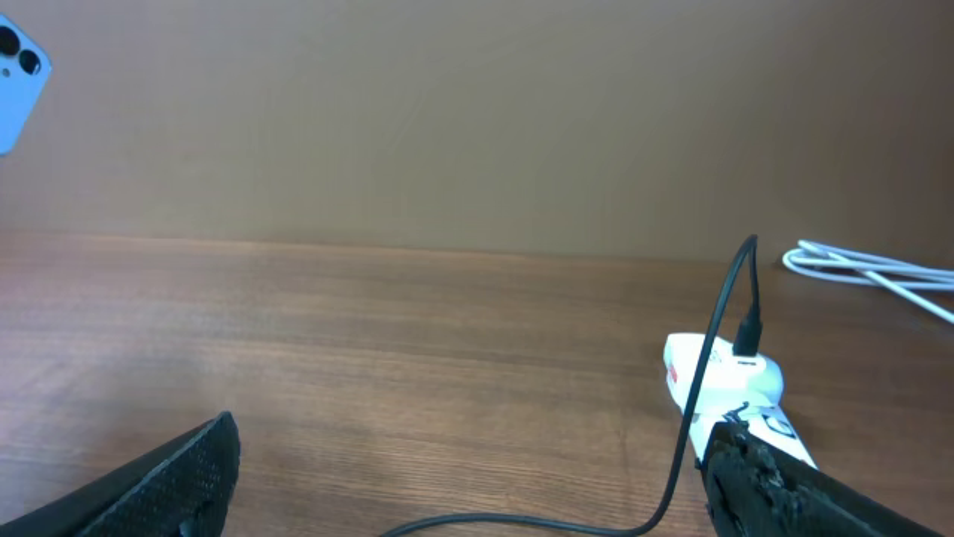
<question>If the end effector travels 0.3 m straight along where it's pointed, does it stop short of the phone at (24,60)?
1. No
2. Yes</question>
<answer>1</answer>
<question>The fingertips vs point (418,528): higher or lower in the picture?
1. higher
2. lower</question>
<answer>1</answer>
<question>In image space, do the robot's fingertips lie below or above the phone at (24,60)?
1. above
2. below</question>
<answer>2</answer>
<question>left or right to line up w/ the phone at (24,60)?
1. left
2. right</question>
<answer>1</answer>
